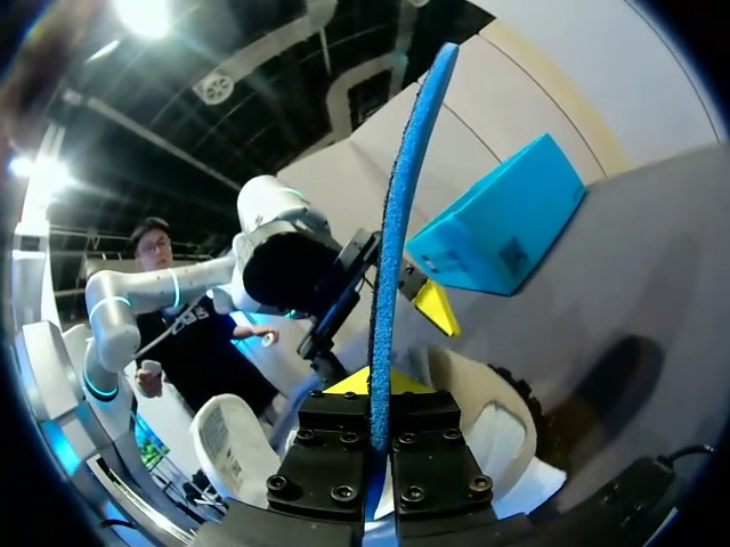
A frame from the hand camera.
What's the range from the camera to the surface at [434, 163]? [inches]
Approx. 67.8 in.

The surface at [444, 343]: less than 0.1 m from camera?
Nope.

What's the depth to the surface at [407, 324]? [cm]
Approx. 55.6 cm.

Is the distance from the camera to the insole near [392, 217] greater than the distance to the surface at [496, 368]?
Nope.

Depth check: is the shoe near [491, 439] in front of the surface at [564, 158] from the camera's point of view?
Yep.

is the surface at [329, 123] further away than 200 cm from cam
Yep.

